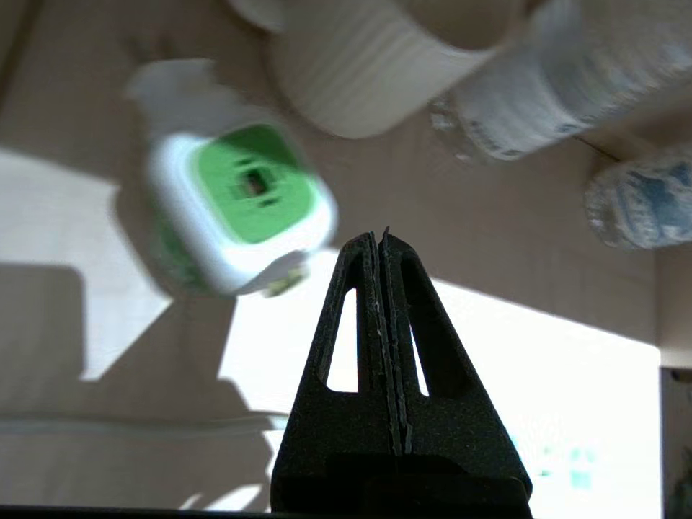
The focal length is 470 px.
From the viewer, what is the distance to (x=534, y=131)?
25.8 cm

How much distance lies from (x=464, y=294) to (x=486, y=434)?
218 millimetres

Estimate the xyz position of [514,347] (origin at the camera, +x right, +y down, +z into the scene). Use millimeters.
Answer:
(108, 57, 303)

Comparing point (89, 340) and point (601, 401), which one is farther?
point (601, 401)

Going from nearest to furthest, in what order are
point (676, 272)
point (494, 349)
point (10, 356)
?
1. point (10, 356)
2. point (494, 349)
3. point (676, 272)

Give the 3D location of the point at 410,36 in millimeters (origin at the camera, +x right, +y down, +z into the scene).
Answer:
(25, -86, 181)

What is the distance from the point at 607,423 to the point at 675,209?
0.508 feet

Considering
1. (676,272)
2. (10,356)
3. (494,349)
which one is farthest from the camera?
(676,272)

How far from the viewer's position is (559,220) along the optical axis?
1.131 feet

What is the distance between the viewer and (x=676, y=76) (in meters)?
0.20

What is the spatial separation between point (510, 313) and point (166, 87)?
245 millimetres

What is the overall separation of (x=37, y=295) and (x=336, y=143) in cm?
16.7

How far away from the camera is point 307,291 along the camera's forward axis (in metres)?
0.24

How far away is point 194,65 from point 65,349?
124 mm

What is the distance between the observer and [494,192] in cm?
31.9

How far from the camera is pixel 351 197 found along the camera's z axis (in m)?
0.27

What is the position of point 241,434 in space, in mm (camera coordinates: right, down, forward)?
(-48, 81, 214)

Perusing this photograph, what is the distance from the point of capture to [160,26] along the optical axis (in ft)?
0.77

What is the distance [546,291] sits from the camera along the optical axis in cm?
32.5

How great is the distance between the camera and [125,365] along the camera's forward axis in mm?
196

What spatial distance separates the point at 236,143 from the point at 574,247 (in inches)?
11.27

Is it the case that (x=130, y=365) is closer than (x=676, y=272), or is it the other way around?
(x=130, y=365)

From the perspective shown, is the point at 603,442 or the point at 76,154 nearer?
the point at 76,154
